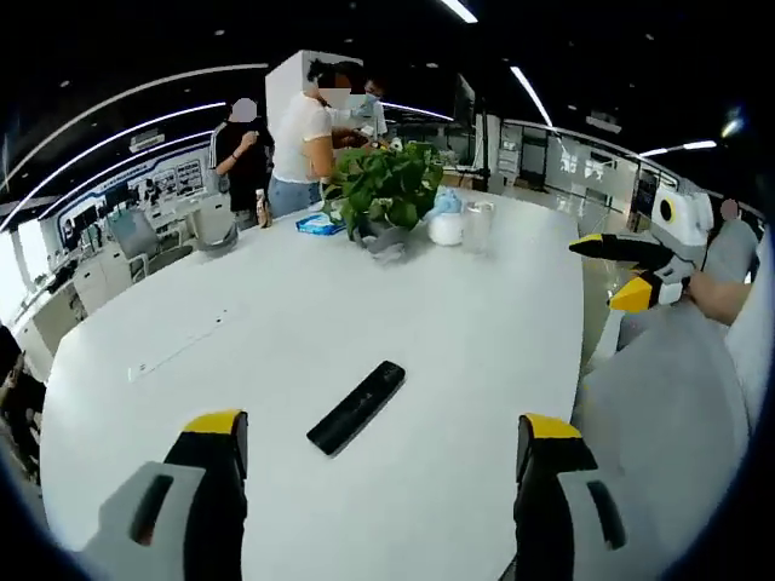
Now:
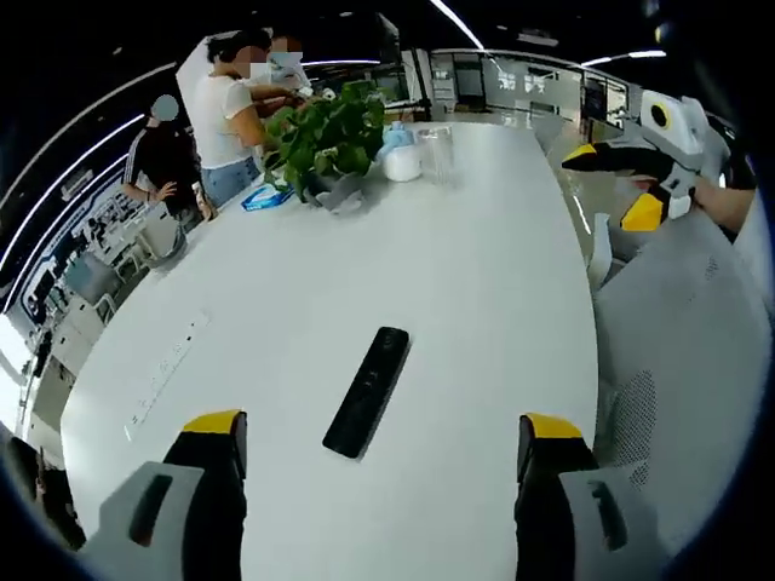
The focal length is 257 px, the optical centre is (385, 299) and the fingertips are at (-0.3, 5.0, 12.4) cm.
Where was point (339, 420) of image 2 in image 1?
[328, 421]
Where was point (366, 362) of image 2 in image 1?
[364, 384]
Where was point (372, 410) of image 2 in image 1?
[358, 421]
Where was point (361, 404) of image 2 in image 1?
[351, 414]
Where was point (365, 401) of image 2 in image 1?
[355, 412]
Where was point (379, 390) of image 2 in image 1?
[368, 407]
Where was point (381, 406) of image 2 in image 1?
[366, 419]
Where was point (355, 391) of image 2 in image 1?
[348, 403]
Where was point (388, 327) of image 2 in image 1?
[390, 362]
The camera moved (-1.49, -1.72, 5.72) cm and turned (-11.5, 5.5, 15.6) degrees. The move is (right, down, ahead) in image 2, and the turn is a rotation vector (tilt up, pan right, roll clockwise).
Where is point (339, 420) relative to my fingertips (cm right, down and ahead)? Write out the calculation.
In image 1: (328, 421)
Lens distortion: too large to triangulate
Estimated depth ~ 22.8 cm
Right of the camera ~ -4.5 cm
Down from the camera ~ 11.8 cm
Offset = (right, down, depth) - fingertips = (-4.5, 11.8, 22.8) - (-0.3, 5.0, 12.4) = (-4.2, 6.8, 10.4) cm
Would closing now pinch that exact spot? no
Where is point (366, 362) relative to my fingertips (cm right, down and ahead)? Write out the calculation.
In image 1: (364, 384)
Lens distortion: too large to triangulate
Estimated depth ~ 26.9 cm
Right of the camera ~ -2.1 cm
Down from the camera ~ 6.7 cm
Offset = (right, down, depth) - fingertips = (-2.1, 6.7, 26.9) - (-0.3, 5.0, 12.4) = (-1.8, 1.7, 14.5) cm
Would closing now pinch that exact spot? no
